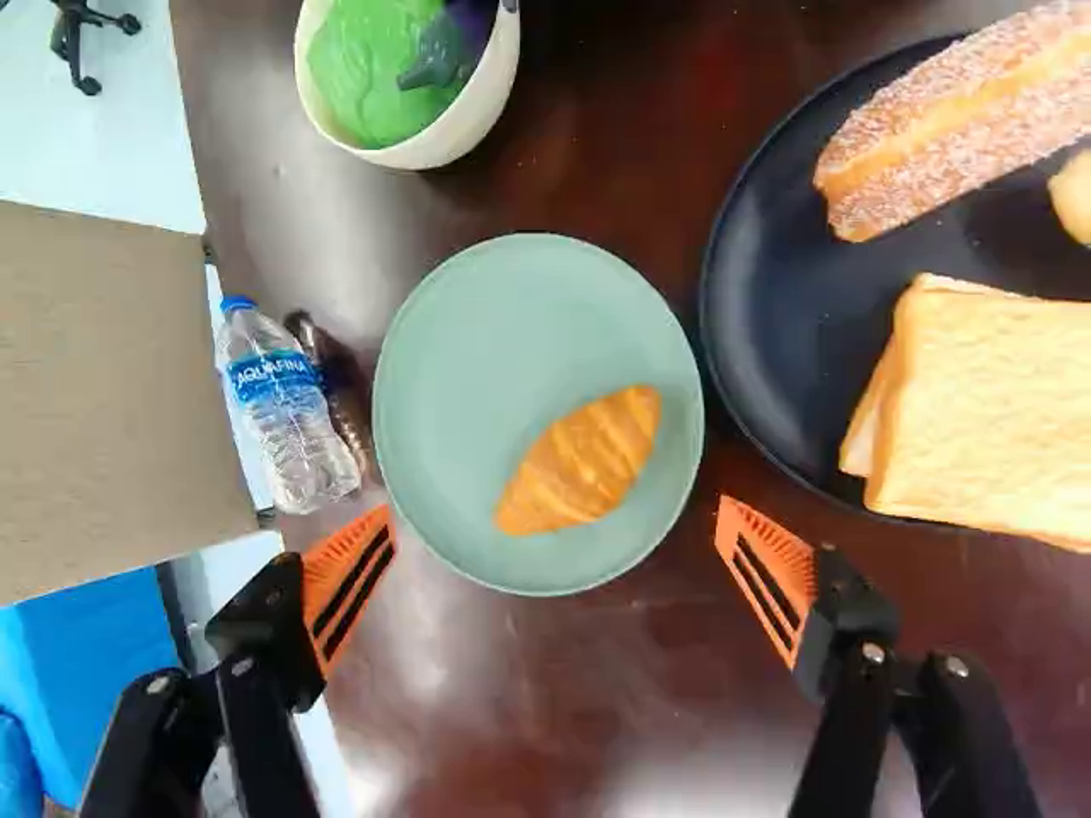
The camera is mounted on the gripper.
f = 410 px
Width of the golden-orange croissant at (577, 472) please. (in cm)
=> 6.4 cm.
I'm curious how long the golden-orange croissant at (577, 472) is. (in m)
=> 0.118 m.
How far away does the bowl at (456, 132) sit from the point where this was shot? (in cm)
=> 26.2 cm.
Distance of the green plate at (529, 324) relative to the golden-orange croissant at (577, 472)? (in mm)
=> 117 mm.
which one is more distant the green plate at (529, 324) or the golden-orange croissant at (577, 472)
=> The green plate.
